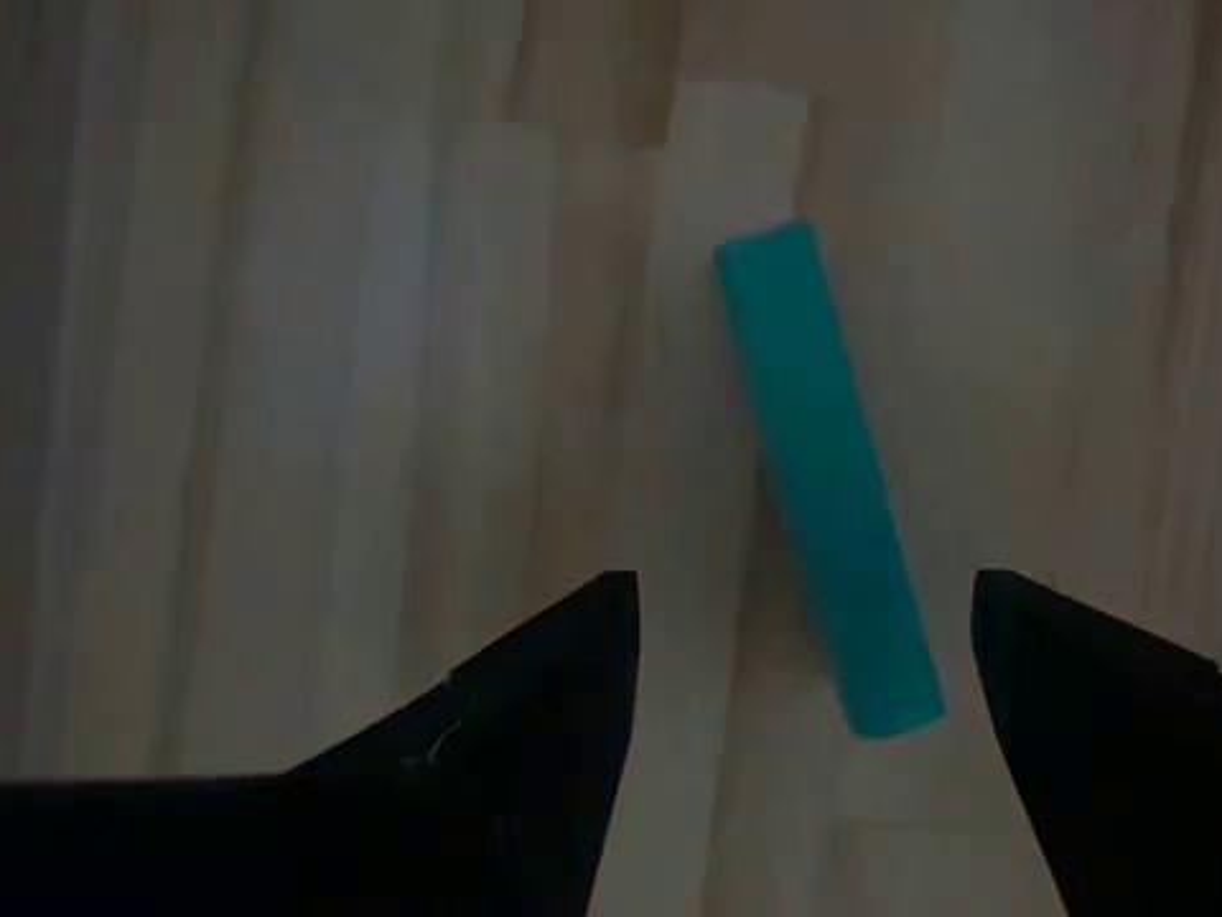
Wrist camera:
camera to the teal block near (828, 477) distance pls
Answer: The teal block near (828, 477) sits about 11.8 centimetres away.
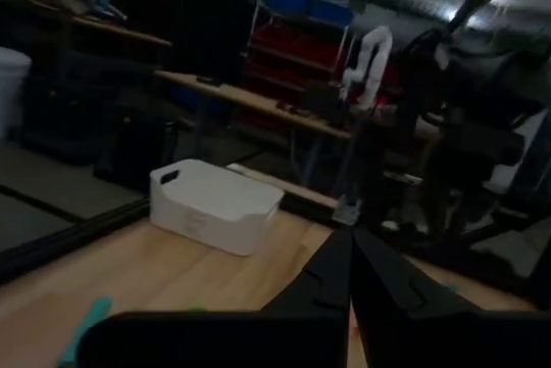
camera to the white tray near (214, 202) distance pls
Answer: The white tray near (214, 202) sits about 61.3 centimetres away.
